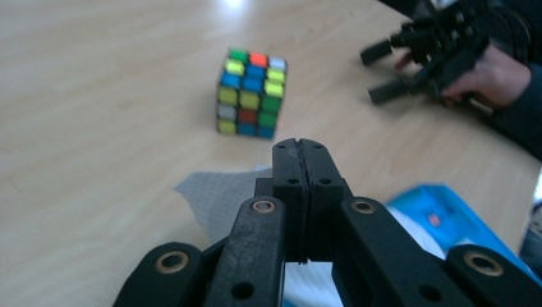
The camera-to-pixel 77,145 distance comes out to 23.2 cm.
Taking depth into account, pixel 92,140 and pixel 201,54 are 16.4 cm apart.
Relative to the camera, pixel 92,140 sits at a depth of 23.8 cm.
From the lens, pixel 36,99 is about 25.2 cm away.
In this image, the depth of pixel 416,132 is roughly 32.7 cm.
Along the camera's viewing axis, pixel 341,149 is 28.6 cm out.
